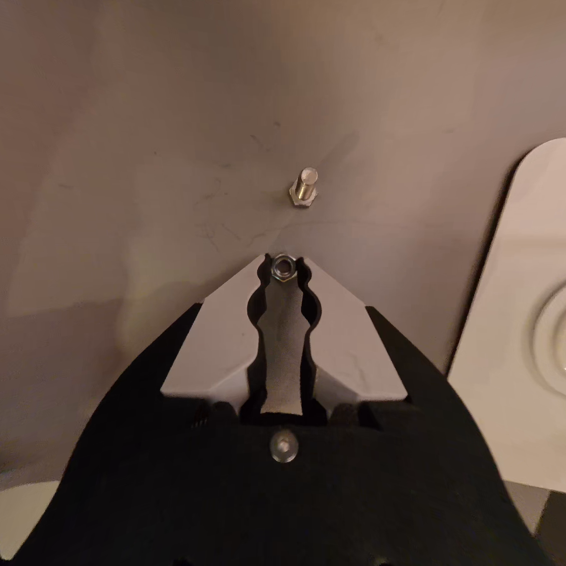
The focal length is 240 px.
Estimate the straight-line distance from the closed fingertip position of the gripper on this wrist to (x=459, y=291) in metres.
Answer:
0.119

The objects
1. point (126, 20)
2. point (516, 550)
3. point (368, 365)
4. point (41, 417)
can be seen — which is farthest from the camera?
point (41, 417)

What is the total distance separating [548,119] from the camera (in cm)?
14.7

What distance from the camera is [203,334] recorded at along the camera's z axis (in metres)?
0.081

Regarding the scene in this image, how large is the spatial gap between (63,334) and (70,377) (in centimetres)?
3.0

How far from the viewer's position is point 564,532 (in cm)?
17.9

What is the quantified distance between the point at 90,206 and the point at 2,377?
13.1 centimetres

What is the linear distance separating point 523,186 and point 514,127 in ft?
0.122

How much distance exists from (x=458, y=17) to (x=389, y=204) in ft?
0.370

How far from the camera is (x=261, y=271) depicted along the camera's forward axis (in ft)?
0.392

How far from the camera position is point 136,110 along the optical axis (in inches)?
5.65

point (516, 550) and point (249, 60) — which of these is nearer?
point (516, 550)

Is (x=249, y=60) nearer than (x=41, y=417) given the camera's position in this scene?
Yes

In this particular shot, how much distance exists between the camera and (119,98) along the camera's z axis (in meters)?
0.142

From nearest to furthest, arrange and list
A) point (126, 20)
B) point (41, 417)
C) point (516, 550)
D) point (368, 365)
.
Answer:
point (516, 550) < point (368, 365) < point (126, 20) < point (41, 417)

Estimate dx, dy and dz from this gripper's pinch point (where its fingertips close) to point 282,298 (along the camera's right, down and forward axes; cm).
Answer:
(-0.1, 2.5, 0.5)

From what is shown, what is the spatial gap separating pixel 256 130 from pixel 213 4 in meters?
0.072

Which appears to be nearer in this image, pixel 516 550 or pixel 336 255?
pixel 516 550

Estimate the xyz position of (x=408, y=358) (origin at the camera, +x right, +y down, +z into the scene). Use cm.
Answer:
(3.9, 2.3, 7.4)

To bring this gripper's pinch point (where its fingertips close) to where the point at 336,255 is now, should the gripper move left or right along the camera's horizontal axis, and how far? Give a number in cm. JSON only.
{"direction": "right", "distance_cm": 3.4}

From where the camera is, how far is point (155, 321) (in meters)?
0.158

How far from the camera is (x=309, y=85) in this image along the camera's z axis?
0.471 feet

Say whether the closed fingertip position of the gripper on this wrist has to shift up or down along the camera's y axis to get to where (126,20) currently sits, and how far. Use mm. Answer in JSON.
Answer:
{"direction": "up", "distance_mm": 138}

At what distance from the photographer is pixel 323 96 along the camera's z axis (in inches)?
5.69

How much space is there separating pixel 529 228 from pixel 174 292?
0.231 metres

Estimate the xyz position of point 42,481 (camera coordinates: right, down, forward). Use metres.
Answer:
(-0.171, 0.141, 0.168)

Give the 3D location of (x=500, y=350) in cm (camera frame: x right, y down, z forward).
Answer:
(14.6, 4.6, 15.9)
